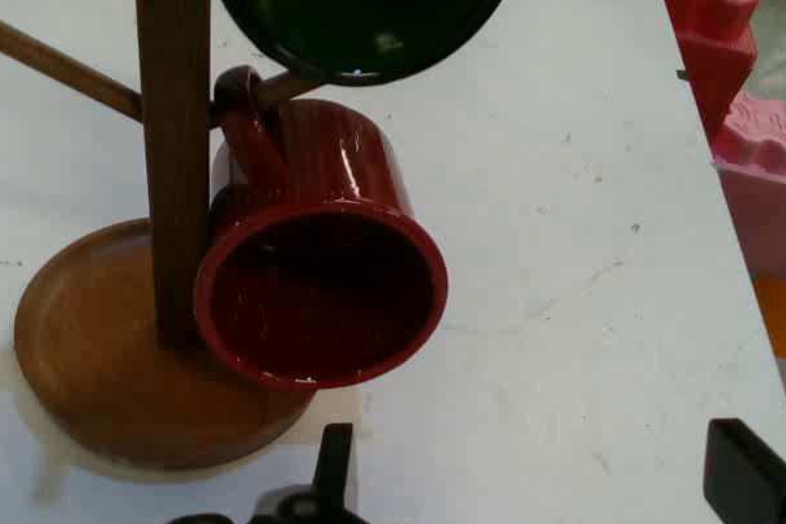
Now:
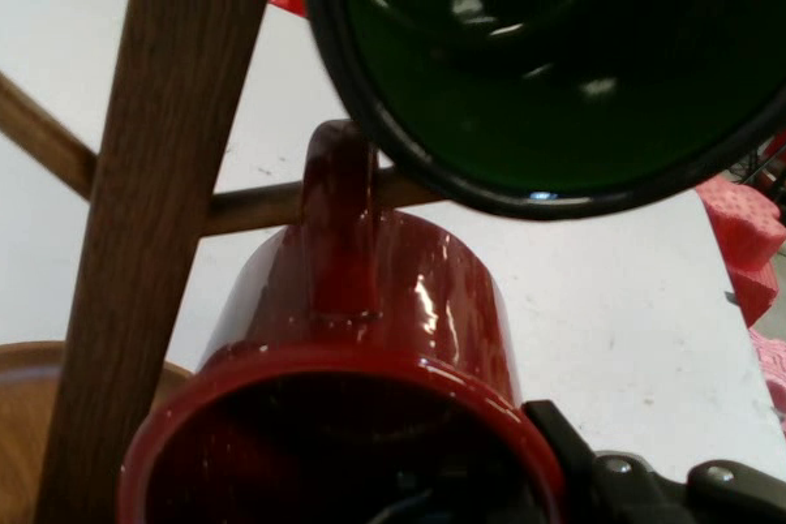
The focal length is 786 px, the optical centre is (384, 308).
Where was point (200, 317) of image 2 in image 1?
hidden
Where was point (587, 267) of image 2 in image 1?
[547, 76]
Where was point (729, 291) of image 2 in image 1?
[680, 69]
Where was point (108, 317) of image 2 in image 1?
[169, 191]
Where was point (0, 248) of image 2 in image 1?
[77, 160]
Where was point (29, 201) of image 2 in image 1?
[86, 120]
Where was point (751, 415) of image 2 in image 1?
[691, 173]
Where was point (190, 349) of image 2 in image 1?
hidden
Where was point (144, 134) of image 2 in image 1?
[162, 80]
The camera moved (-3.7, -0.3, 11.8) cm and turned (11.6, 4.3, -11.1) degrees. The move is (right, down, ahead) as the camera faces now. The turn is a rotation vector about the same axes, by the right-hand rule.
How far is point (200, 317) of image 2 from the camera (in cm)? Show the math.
In image 1: hidden, so can't triangulate
Depth by eye ≈ 36.6 cm
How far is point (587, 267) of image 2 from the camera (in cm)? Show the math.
In image 1: (547, 76)
Lens distortion: small
Without the rotation = (547, 76) rotated by (-11.6, -4.3, 11.1) degrees = (507, 270)
Disparity in x = 507 − 587 = -80 px
Pixels from centre = 507 − 384 = 123 px
Depth = (focal length × move right − pixels from centre × move ahead) ÷ disparity = (786 × (-3.7) − 123 × 11.8) ÷ (-80) = (-2908.2 − 1451.4) ÷ (-80) = -4359.6 ÷ (-80) = 54.5 cm
